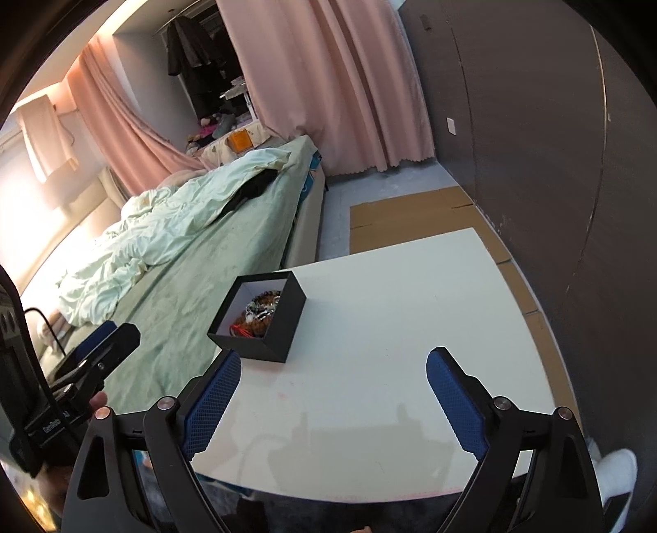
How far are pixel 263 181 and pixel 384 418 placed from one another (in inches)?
32.42

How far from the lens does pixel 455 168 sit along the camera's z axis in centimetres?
119.2

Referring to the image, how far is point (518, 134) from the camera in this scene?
50.6 cm

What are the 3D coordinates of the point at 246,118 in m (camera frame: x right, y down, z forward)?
(-0.736, -1.415, 1.762)

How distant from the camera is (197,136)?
1826 mm

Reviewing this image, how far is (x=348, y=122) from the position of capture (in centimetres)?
134.4

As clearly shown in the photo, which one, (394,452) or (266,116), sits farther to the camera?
(266,116)

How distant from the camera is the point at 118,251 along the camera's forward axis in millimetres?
748

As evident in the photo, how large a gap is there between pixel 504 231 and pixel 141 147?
2.46 meters

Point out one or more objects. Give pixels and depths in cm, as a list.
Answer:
- box [279, 327]: 30.4 cm

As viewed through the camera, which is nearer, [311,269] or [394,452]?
[394,452]

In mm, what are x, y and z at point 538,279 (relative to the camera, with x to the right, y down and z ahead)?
(668, -10, 621)

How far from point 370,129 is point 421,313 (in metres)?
1.42

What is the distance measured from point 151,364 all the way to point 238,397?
246mm

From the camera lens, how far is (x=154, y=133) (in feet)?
4.34

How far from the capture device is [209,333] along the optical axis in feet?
1.01

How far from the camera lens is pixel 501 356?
215mm

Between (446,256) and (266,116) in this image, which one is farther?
(266,116)
